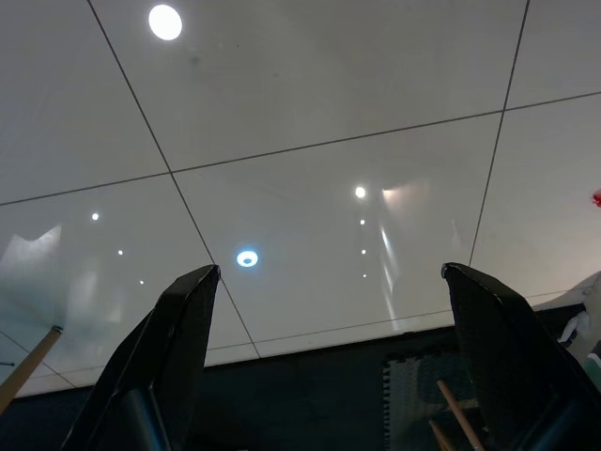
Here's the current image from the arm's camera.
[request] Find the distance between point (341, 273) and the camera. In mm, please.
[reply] around 934 mm
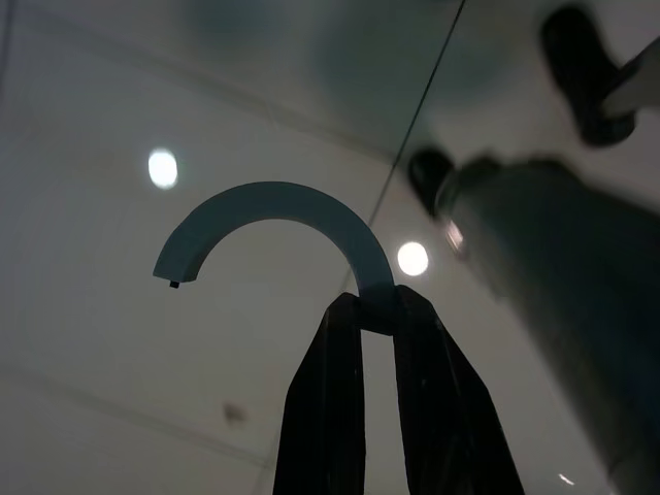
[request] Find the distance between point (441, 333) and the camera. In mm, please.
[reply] around 85 mm
